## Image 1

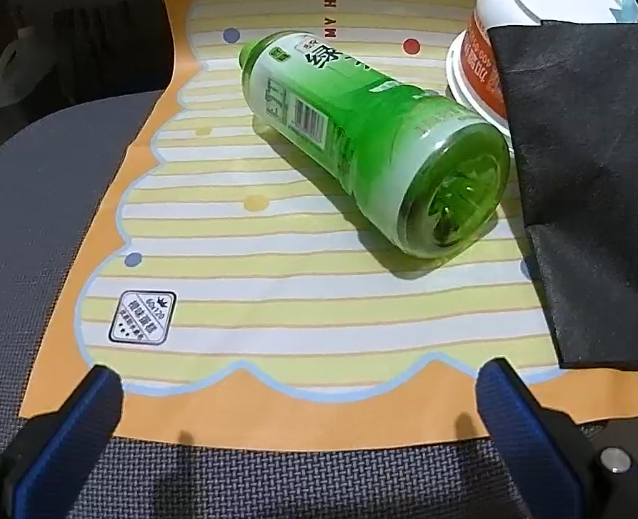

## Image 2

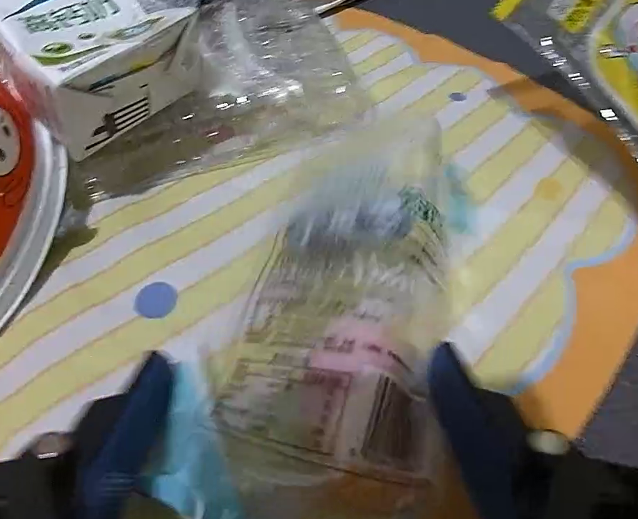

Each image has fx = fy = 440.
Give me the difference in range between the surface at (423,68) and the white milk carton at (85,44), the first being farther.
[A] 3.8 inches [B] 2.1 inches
[A] 3.8 inches
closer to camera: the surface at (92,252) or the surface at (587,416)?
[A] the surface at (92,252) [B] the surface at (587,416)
[B] the surface at (587,416)
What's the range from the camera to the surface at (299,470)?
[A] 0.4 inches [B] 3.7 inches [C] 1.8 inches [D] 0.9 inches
[B] 3.7 inches
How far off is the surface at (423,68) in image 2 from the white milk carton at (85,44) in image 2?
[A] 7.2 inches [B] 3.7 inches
[A] 7.2 inches
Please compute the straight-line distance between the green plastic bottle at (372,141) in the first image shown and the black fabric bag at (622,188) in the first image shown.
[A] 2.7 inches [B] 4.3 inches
[B] 4.3 inches
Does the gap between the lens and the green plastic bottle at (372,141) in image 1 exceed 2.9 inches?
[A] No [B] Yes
[B] Yes
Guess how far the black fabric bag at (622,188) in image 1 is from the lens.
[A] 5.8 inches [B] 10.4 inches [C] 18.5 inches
[A] 5.8 inches
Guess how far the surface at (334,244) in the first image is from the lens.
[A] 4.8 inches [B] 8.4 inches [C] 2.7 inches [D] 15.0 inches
[B] 8.4 inches
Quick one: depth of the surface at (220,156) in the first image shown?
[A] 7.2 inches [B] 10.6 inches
[B] 10.6 inches
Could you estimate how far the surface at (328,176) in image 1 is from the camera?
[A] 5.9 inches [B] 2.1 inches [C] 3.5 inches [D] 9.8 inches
[D] 9.8 inches
